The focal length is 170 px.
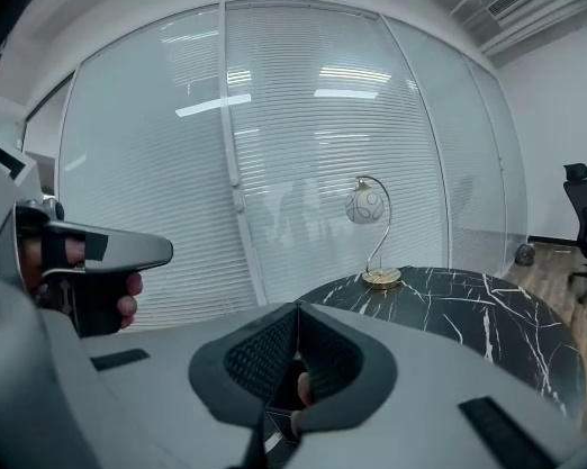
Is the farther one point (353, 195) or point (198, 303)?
point (198, 303)

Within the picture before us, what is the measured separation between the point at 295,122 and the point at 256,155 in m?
0.22

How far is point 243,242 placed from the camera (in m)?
0.64

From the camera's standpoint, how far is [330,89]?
0.61m

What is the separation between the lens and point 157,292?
623 millimetres

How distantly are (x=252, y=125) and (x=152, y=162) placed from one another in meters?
0.45

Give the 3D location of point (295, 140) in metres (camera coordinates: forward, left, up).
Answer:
(0.630, -0.004, 0.385)

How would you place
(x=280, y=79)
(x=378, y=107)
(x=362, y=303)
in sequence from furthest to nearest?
(x=378, y=107), (x=280, y=79), (x=362, y=303)

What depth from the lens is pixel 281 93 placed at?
59.4 centimetres

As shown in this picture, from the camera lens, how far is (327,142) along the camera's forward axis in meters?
0.65

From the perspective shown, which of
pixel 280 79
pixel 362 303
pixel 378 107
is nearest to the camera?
pixel 362 303

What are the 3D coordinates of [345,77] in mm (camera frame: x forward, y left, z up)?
(611, -251, 769)

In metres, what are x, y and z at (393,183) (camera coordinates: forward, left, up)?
(0.706, -0.471, 0.235)

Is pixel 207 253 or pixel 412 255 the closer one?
pixel 207 253

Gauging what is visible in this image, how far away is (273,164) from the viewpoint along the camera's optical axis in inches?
24.91

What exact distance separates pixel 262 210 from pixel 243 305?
40.2 cm

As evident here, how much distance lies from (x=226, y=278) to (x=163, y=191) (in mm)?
437

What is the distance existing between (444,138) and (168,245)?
4.264 feet

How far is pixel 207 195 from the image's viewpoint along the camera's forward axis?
0.61m

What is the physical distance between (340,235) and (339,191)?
0.19m

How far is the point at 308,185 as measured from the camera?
2.164 ft

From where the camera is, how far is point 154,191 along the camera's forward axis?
57.7 cm

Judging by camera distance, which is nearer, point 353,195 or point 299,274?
point 353,195
